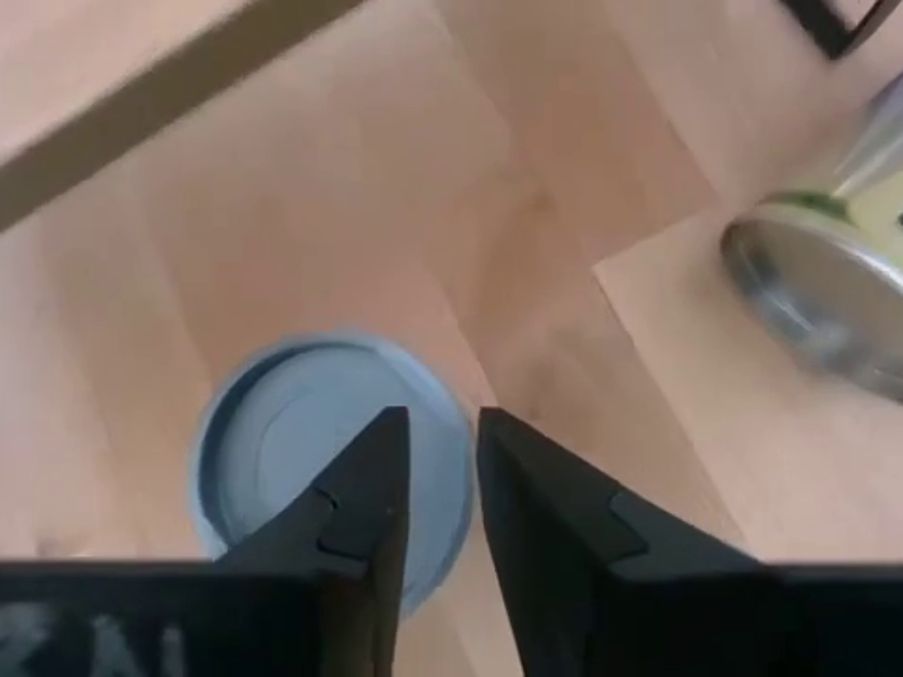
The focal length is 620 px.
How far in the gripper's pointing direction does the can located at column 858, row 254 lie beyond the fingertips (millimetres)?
About 30 mm.
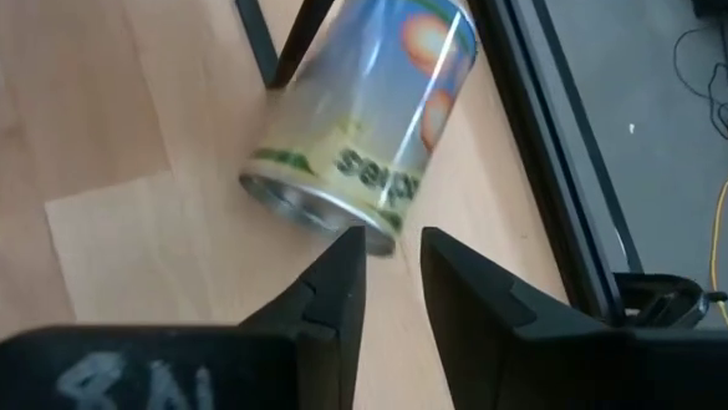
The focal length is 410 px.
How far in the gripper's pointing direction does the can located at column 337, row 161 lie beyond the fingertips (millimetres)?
About 37 mm.
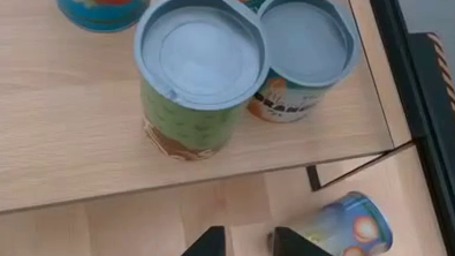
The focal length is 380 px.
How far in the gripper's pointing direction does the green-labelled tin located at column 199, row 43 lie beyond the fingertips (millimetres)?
About 94 mm.
